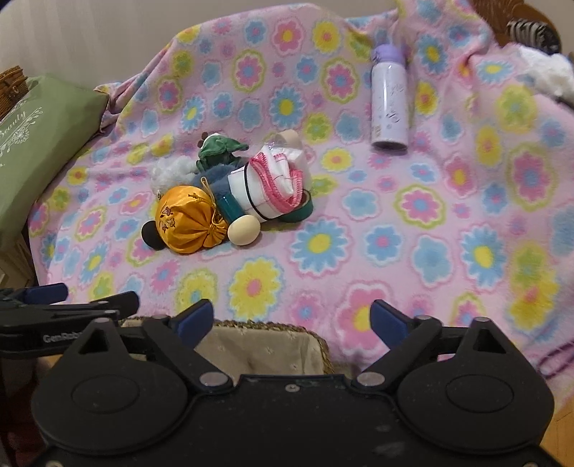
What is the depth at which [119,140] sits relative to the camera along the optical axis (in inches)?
19.94

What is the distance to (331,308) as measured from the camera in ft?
0.831

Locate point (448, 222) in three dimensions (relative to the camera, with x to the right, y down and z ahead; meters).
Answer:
(0.188, -0.018, 0.289)

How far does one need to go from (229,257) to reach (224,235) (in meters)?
0.033

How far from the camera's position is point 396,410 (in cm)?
4.5

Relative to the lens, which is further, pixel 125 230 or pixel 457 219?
pixel 125 230

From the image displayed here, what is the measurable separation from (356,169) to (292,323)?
25.5cm

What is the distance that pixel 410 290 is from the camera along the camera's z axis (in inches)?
9.71

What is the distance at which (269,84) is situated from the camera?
0.421m

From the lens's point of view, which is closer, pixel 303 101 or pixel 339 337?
pixel 339 337

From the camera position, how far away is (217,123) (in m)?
0.462

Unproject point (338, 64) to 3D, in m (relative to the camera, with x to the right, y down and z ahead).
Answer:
(0.075, -0.293, 0.384)

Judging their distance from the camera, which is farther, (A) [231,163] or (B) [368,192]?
(A) [231,163]

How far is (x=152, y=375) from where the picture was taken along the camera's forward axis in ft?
0.171

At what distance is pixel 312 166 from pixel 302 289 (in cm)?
22.2

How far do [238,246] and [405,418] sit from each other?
29.2 cm

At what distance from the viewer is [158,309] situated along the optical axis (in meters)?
0.277

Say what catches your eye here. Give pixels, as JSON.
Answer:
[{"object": "basket", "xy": [265, 345]}]
